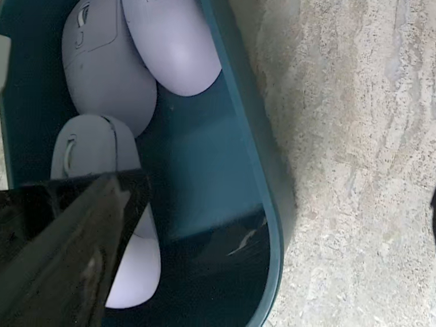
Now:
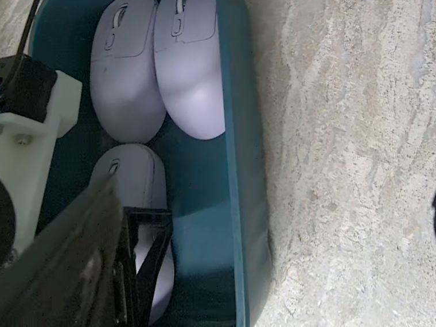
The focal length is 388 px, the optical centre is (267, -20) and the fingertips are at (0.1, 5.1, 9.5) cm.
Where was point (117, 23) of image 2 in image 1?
[82, 21]
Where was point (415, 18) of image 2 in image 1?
[390, 20]
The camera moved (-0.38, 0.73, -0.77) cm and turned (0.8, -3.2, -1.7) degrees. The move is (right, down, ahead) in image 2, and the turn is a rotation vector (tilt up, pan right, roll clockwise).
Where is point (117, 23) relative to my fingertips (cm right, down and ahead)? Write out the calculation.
Match in image 1: (82, 21)
Lens distortion: small, but non-square pixels can throw off triangulation
Depth by eye ≈ 30.0 cm
Right of the camera ≈ -11.7 cm
Down from the camera ≈ 3.2 cm
From the fingertips = (right, down, depth) - fingertips = (-11.7, 3.2, 30.0) - (0.1, 5.1, 9.5) = (-11.8, -1.9, 20.5) cm
Between the fingers? no
